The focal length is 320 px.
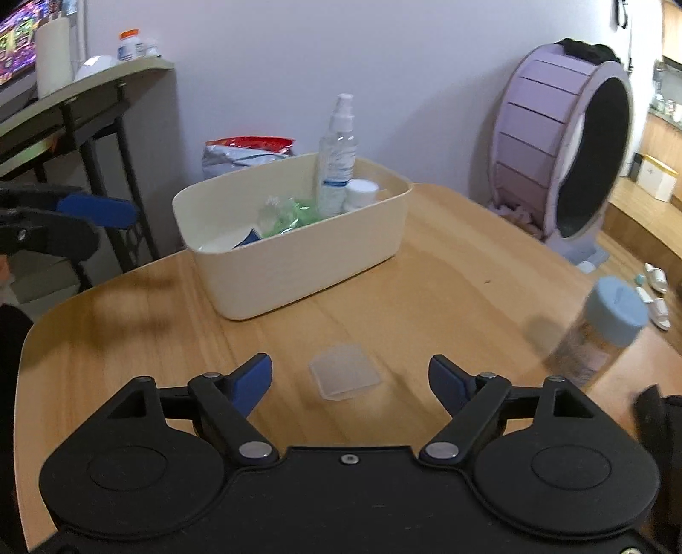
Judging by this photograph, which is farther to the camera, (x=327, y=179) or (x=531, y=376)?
(x=327, y=179)

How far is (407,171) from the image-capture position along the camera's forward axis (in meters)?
1.052

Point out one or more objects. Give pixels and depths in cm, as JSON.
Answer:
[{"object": "container", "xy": [299, 260], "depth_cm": 22.5}, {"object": "table", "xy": [447, 273], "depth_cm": 29.3}]

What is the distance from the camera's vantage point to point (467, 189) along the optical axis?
4.058 feet

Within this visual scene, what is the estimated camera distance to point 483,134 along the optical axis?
1080mm

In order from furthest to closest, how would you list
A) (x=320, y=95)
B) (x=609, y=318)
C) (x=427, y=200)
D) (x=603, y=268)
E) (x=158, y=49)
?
(x=603, y=268) → (x=320, y=95) → (x=158, y=49) → (x=427, y=200) → (x=609, y=318)

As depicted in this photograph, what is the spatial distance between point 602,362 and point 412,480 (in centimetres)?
19.8

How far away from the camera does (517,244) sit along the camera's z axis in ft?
1.112

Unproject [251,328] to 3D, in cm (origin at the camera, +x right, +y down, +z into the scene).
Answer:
(-7.6, 3.6, 23.7)

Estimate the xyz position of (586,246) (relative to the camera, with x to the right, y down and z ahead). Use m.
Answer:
(1.202, -0.183, 1.272)

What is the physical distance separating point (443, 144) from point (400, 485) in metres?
1.178

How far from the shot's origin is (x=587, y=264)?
1.205 metres

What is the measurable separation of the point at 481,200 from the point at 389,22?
885 mm

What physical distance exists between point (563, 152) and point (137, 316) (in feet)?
3.456

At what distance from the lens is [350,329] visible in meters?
0.240

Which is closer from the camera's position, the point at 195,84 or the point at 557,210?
the point at 195,84

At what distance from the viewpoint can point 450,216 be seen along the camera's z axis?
14.88 inches

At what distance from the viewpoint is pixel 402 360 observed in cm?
21.9
